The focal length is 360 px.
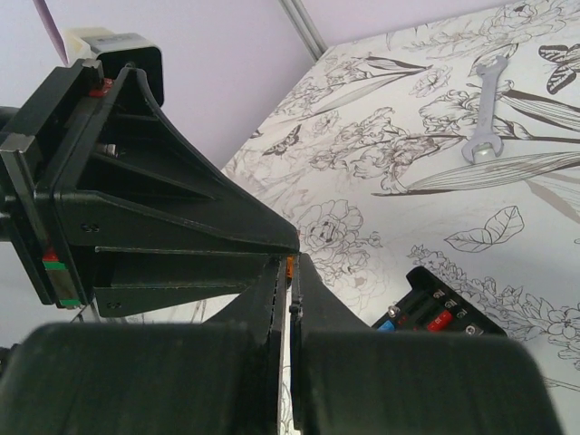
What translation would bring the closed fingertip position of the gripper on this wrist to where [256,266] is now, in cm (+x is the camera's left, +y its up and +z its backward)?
(0.9, -0.2, -0.1)

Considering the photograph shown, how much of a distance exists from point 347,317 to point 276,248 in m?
0.060

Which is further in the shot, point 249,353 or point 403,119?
point 403,119

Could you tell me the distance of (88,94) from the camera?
0.530 feet

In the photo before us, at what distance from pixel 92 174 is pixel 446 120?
16.39 inches

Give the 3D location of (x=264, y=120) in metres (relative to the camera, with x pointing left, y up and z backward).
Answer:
(0.064, 0.222, -0.794)

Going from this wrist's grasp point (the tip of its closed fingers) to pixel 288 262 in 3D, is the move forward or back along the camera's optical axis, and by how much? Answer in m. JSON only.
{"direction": "back", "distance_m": 0.019}

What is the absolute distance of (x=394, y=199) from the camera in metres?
0.402

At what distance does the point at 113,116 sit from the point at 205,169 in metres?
0.044

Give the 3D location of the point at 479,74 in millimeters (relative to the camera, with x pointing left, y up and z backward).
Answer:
(-240, 185, -452)

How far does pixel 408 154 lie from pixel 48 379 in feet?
1.466

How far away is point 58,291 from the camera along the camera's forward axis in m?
0.135

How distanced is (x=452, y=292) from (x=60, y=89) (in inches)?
10.57

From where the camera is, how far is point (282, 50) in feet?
2.595

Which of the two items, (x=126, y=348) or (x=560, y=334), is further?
(x=560, y=334)

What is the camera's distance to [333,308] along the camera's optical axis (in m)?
0.087

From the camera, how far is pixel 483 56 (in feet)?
1.540

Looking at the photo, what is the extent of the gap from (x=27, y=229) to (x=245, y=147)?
63.5 cm

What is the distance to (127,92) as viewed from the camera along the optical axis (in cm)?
16.4

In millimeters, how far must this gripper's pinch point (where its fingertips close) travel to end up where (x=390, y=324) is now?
162

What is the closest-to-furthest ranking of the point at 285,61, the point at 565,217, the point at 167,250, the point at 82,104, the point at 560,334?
the point at 167,250 < the point at 82,104 < the point at 560,334 < the point at 565,217 < the point at 285,61

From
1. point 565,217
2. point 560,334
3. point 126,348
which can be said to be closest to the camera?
point 126,348

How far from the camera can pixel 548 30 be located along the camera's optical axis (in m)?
0.428

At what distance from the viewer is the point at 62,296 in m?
0.138

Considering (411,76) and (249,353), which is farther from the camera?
(411,76)

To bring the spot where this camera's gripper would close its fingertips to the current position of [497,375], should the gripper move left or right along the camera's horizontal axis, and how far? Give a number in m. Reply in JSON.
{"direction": "right", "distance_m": 0.024}

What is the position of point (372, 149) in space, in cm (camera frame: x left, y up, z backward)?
(-10.9, 9.6, -48.4)
